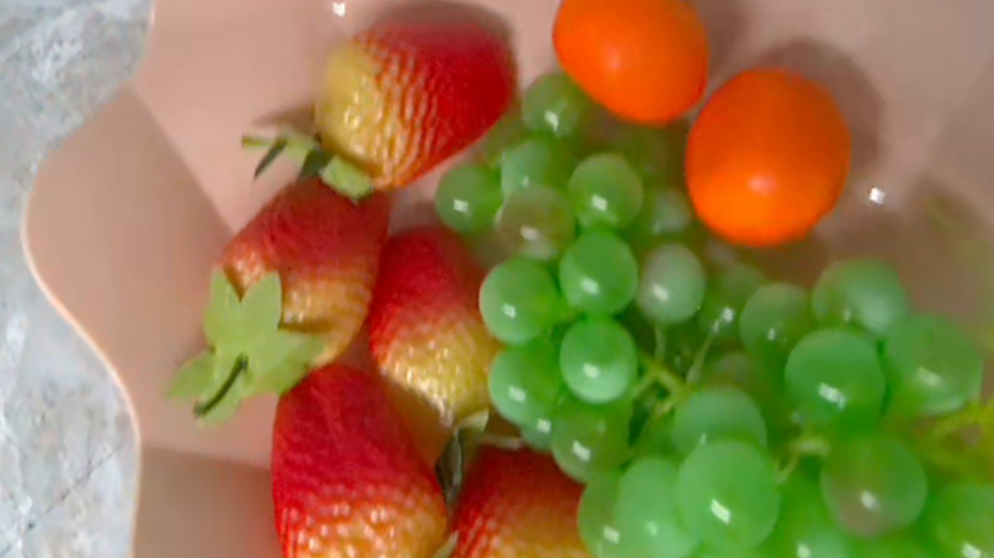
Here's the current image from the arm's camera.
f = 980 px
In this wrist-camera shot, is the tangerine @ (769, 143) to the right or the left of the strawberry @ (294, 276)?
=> right
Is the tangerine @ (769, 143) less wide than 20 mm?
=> no
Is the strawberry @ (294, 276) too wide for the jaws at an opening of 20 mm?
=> yes
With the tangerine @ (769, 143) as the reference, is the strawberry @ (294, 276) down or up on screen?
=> down
